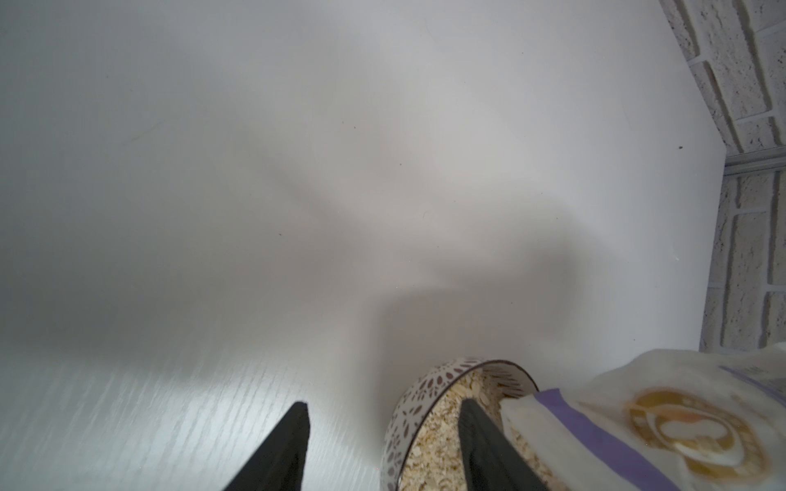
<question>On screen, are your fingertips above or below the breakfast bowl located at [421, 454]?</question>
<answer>Above.</answer>
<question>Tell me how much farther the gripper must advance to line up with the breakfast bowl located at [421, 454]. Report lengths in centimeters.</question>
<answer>2.7 centimeters.</answer>
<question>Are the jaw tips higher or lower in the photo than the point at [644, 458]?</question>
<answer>Higher.</answer>
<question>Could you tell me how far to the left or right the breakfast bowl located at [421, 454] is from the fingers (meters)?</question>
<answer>0.019 meters to the right.</answer>
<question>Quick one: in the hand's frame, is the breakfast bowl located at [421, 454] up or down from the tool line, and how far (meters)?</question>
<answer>0.077 meters down.</answer>
